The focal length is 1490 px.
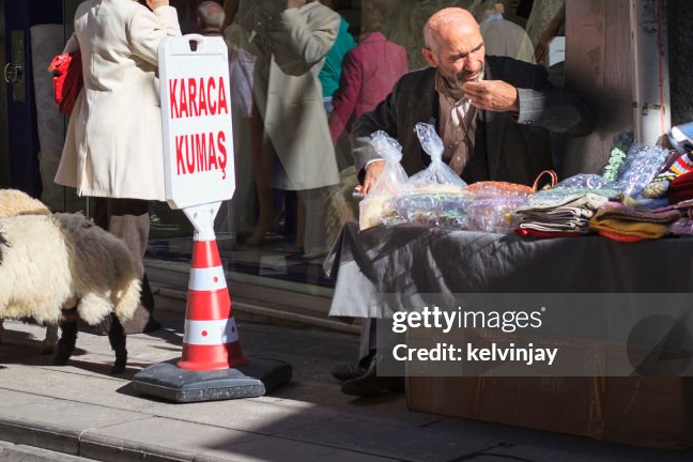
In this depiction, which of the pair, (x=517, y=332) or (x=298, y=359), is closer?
(x=517, y=332)

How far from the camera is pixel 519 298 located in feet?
20.9

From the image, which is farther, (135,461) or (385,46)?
(385,46)

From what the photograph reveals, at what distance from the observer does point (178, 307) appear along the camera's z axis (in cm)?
1006

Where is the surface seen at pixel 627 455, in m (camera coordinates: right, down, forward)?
(1.17, 0.93, 6.29)

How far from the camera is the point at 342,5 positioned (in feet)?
29.9

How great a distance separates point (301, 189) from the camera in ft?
31.4

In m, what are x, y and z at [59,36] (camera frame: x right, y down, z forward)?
(-2.24, -1.51, 11.55)

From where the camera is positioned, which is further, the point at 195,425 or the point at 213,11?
the point at 213,11

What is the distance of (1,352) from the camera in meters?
8.87

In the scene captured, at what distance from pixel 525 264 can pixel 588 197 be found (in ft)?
1.25

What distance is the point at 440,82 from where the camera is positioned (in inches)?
281

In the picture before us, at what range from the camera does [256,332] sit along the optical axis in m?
9.30

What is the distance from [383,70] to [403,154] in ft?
5.76

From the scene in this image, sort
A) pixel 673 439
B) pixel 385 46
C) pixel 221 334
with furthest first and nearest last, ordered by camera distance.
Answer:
pixel 385 46, pixel 221 334, pixel 673 439

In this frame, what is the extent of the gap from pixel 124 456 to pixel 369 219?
1.53 m

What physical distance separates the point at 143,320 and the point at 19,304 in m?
1.82

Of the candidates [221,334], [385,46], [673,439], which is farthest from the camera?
[385,46]

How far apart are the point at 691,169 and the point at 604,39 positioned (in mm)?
1014

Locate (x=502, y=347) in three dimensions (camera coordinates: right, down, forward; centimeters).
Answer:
(68, 51, 663)

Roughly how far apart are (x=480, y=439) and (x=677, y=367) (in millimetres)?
926

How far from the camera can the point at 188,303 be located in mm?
7486

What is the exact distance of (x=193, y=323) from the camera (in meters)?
7.45
